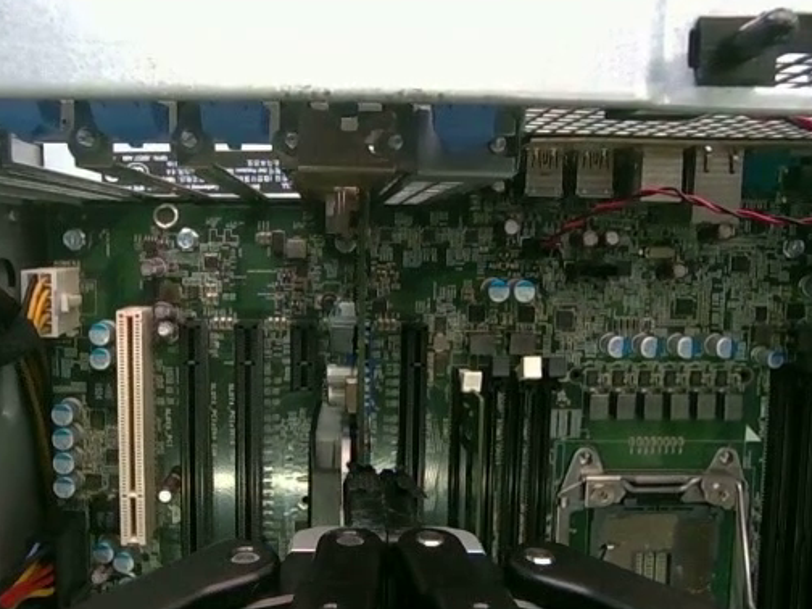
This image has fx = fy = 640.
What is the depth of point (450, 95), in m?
0.086
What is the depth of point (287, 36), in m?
0.083
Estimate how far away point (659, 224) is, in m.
0.237
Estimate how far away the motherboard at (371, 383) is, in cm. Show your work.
Actual size ≈ 28.2 cm
Edges: (55, 383), (798, 383)
Size in pixels = 798 − 55 = 743 px
Distance = focal length × actual size ÷ size in pixels = 640 × 28.2 ÷ 743 = 24.3 cm
